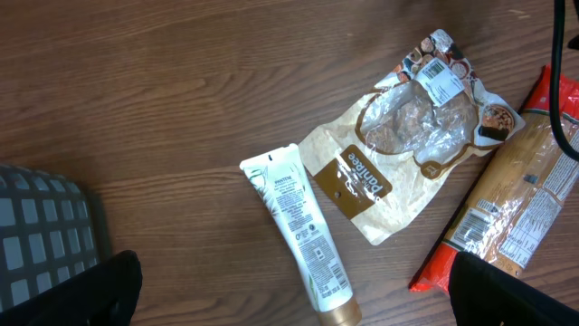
For the log: distance between point (259, 312) and point (220, 231)? Give it in cm.
11.1 cm
distance point (182, 225) and point (498, 150)
Give it in cm.
39.6 cm
Give me the direct distance from point (99, 106) to point (469, 153). Give it in cm.
48.3 cm
How far from the camera would you say point (498, 150) is? Give it in cm.
34.0 cm
How far does point (50, 76) lie from the point of view of this shot? Give it in cm.
41.6 cm
Relative to the camera, is point (469, 153) farther off than point (99, 106)? Answer yes or no.
No
How far off is point (220, 231) from whoever took this picture? Give it in cm.
37.3 cm
